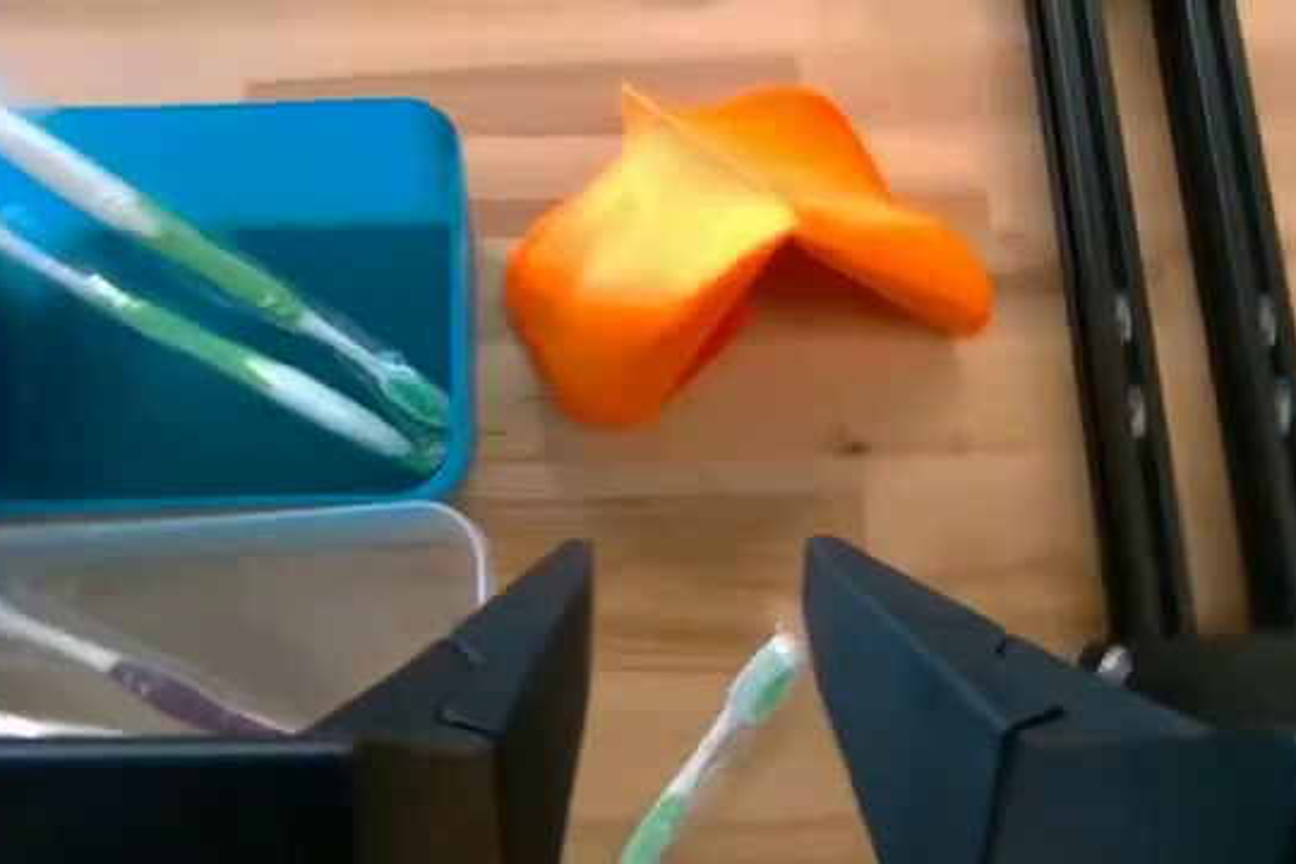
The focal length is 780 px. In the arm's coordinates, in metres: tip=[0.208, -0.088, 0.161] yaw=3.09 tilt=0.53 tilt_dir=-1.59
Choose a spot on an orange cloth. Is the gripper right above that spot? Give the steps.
Orange cloth: at (694, 250)
Going straight down, the gripper lands at: (673, 562)
Error right in the image: about 0.004 m
Error up in the image: about 0.091 m
Image right, in the arm's axes = (cos(yaw), sin(yaw)) = (cos(3.09), sin(3.09)) = (-0.999, 0.052)
Image up, in the arm's axes = (-sin(yaw), cos(yaw)) = (-0.052, -0.999)
Move = error right * image right + error up * image up = 0.004 * (-0.999, 0.052) + 0.091 * (-0.052, -0.999) = (-0.009, -0.091) m
Target = tip + move = (0.208, -0.088) + (-0.009, -0.091) = (0.199, -0.179) m
Distance to move = sqrt((-0.009)^2 + (-0.091)^2) = 0.091 m
Lined up (within 0.02 m)? 0.091 >= 0.02, so no
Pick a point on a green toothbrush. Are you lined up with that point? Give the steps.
Green toothbrush: at (716, 750)
Going straight down, the gripper lands at: (673, 562)
Error right in the image: about 0.015 m
Error up in the image: about -0.064 m
Image right, in the arm's axes = (cos(yaw), sin(yaw)) = (cos(3.09), sin(3.09)) = (-0.999, 0.052)
Image up, in the arm's axes = (-sin(yaw), cos(yaw)) = (-0.052, -0.999)
Move = error right * image right + error up * image up = 0.015 * (-0.999, 0.052) + (-0.064) * (-0.052, -0.999) = (-0.012, 0.065) m
Target = tip + move = (0.208, -0.088) + (-0.012, 0.065) = (0.196, -0.023) m
Distance to move = sqrt((-0.012)^2 + 0.065^2) = 0.066 m
Lined up (within 0.02 m)? 0.066 >= 0.02, so no
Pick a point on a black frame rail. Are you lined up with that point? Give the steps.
Black frame rail: at (1242, 339)
Going straight down, the gripper lands at: (673, 562)
Error right in the image: about 0.207 m
Error up in the image: about 0.081 m
Image right, in the arm's axes = (cos(yaw), sin(yaw)) = (cos(3.09), sin(3.09)) = (-0.999, 0.052)
Image up, in the arm's axes = (-sin(yaw), cos(yaw)) = (-0.052, -0.999)
Move = error right * image right + error up * image up = 0.207 * (-0.999, 0.052) + 0.081 * (-0.052, -0.999) = (-0.211, -0.070) m
Target = tip + move = (0.208, -0.088) + (-0.211, -0.070) = (-0.003, -0.158) m
Distance to move = sqrt((-0.211)^2 + (-0.070)^2) = 0.222 m
Lined up (within 0.02 m)? 0.222 >= 0.02, so no
